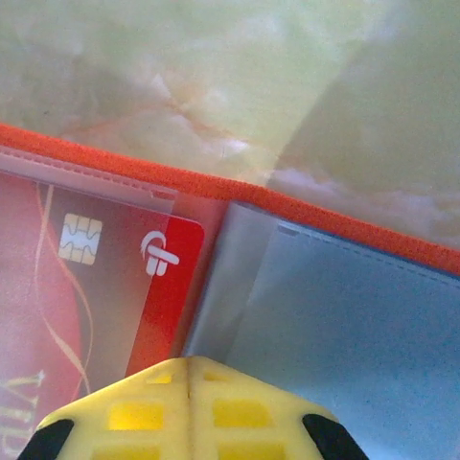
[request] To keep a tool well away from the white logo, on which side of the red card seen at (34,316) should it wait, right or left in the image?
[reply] Left
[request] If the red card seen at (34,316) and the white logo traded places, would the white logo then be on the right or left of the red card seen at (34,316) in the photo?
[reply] Left
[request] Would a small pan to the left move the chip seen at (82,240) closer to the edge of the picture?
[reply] No
